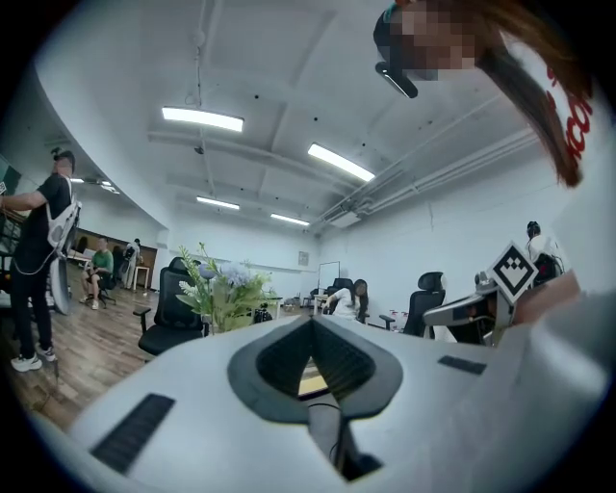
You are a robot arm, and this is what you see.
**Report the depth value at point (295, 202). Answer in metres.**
4.53 meters.

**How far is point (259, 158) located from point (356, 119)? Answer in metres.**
2.01 meters.

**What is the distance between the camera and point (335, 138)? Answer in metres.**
2.39 meters.

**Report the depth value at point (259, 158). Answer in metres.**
2.68 meters.

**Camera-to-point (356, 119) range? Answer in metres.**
1.98 meters.

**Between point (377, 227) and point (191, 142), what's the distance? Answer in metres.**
4.80 meters.

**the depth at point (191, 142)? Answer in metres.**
2.15 meters.

